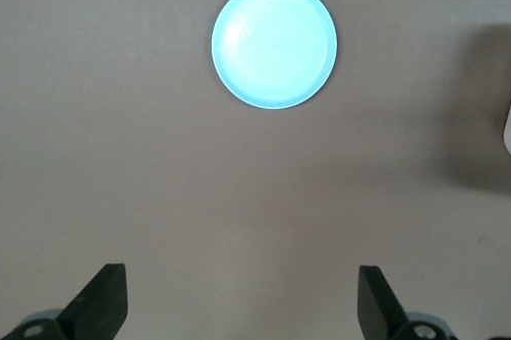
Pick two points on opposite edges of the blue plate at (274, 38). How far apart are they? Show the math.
True span ≈ 18.5 cm
Edge pixels: (212, 45), (336, 45)
Span in the image = 336 - 212 = 124 px
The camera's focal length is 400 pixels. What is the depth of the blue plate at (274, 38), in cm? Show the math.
Distance from the camera = focal length × true span / span in the image = 400 × 18.5 / 124 = 59.7 cm
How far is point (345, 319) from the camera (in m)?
0.685
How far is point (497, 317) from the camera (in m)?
0.670
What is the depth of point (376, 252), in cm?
65.7
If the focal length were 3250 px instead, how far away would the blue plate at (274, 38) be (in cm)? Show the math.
Distance from the camera = focal length × true span / span in the image = 3250 × 18.5 / 124 = 484.9 cm
